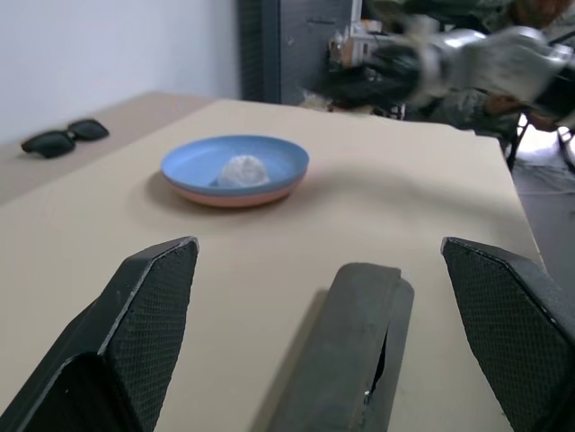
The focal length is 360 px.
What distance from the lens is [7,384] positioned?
8.67 inches

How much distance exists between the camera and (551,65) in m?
0.33

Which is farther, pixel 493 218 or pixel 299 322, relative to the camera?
pixel 493 218

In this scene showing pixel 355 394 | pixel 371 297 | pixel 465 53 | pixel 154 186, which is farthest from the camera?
pixel 154 186

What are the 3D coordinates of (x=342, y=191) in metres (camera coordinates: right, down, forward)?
(0.068, -0.035, 0.446)

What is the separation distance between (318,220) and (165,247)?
0.31 m

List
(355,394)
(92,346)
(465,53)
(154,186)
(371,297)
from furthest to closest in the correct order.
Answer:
(154,186)
(465,53)
(371,297)
(355,394)
(92,346)

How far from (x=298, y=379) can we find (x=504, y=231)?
0.30 meters

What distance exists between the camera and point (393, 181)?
47.3cm

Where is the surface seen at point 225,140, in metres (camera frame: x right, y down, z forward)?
(-0.094, -0.116, 0.527)

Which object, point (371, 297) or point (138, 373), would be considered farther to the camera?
point (371, 297)

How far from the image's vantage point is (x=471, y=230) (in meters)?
0.38

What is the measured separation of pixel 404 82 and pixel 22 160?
0.54 metres

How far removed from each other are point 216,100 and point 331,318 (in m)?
0.71

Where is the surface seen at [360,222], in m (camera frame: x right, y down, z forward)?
(0.079, 0.004, 0.387)

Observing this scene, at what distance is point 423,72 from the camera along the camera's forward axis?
33.0cm

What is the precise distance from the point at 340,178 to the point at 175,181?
0.21 m

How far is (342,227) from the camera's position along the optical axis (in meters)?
0.38

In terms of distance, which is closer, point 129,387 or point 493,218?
point 129,387

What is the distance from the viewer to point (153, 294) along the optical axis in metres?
0.07

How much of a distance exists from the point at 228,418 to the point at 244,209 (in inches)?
9.42

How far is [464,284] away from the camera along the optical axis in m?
0.09

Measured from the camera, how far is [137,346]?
65 millimetres
